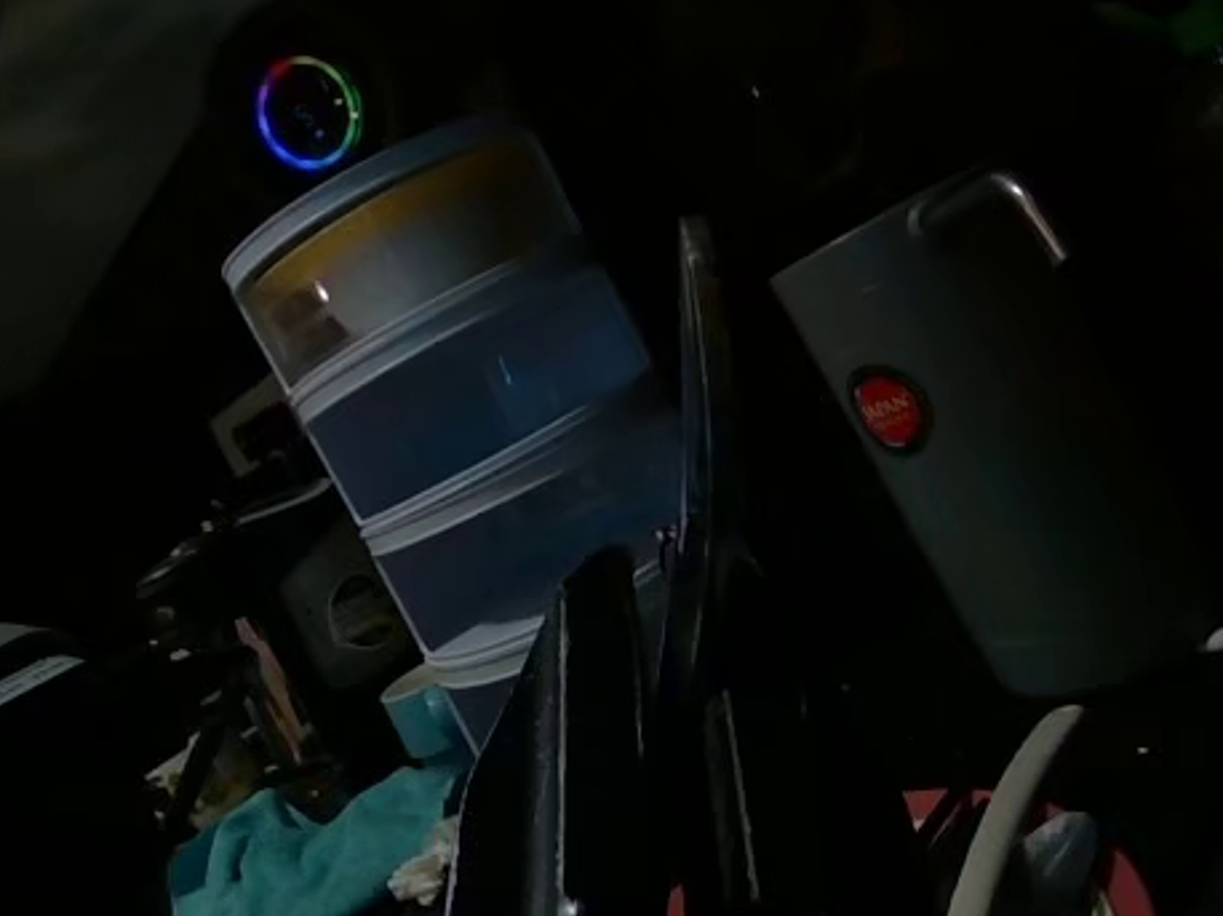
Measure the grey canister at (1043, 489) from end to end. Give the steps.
Actual span ~ 23.1 cm
Opposite edges: (887, 211), (1145, 669)
Span in pixels = sqrt((1145 - 887)**2 + (669 - 211)**2) = 526 px
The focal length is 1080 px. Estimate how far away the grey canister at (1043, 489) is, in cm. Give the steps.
Distance = focal length * actual span / span in pixels = 1080 * 23.1 / 526 = 47.4 cm
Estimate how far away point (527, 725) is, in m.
0.08
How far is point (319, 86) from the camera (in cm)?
68.3
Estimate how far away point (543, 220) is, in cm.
68.5
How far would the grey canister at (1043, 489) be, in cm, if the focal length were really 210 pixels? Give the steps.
Distance = focal length * actual span / span in pixels = 210 * 23.1 / 526 = 9.2 cm
